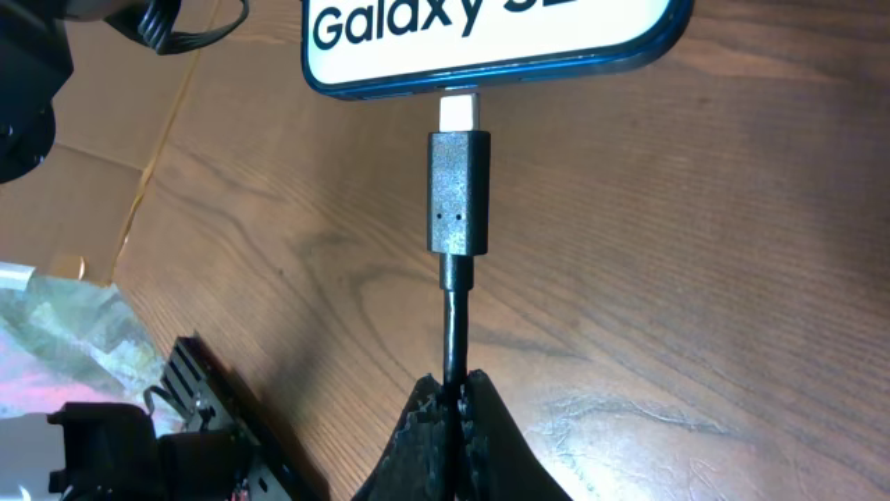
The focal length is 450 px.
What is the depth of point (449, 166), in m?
0.09
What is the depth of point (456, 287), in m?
0.09
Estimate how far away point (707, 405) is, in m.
0.22
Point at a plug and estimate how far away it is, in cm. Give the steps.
Location: (459, 195)
Opposite edges: (457, 253), (460, 96)
Span in pixels = sqrt((460 - 457)**2 + (253 - 96)**2) = 157 px
Actual span ~ 3.1 cm
Distance from the camera = focal length * actual span / span in pixels = 450 * 3.1 / 157 = 8.9 cm
